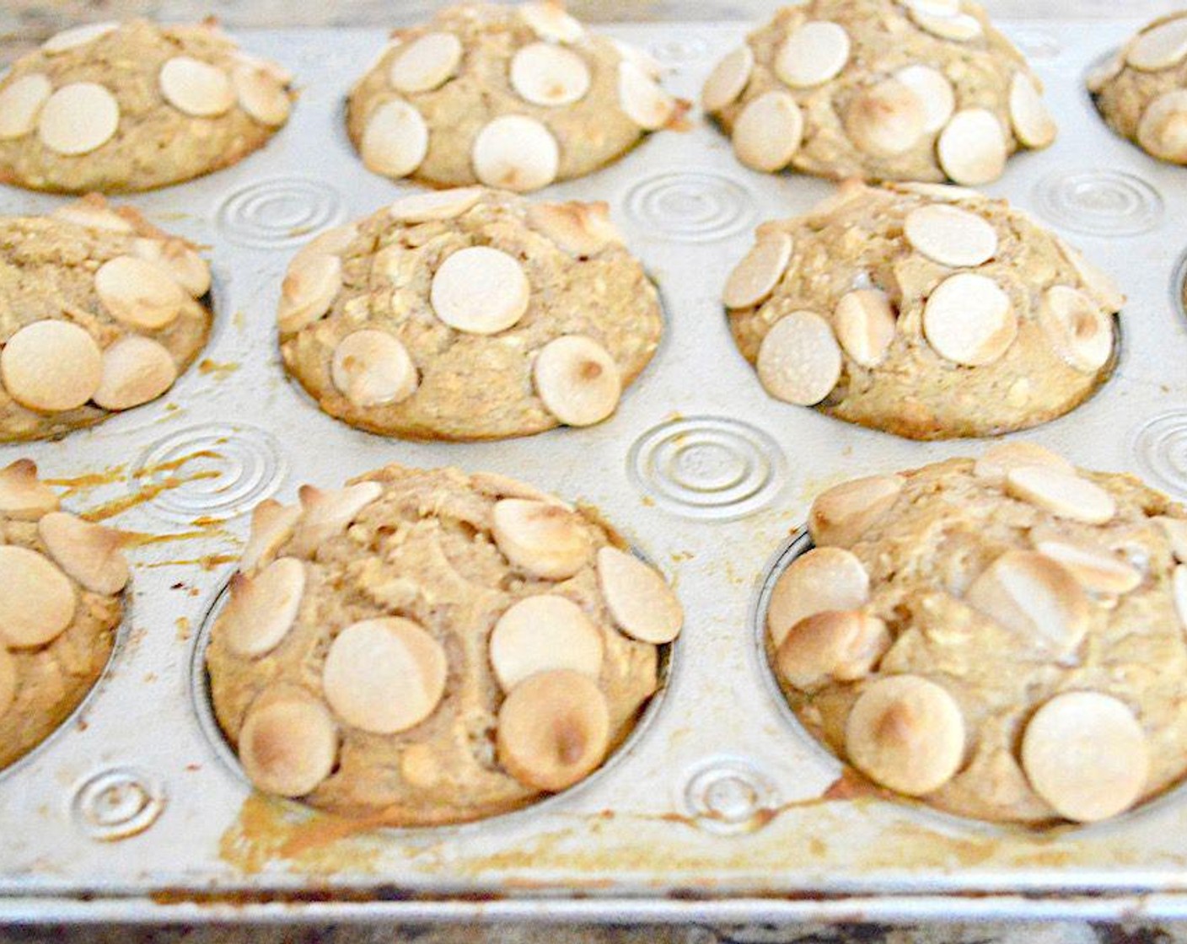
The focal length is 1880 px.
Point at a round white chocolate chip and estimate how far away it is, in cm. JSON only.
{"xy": [1087, 755], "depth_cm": 17.8}
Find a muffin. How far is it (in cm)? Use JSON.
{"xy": [435, 647], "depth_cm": 18.5}
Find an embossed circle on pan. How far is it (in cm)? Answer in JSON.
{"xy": [707, 467], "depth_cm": 21.7}
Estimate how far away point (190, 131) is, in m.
0.26
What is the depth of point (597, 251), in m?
0.23
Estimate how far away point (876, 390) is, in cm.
21.9
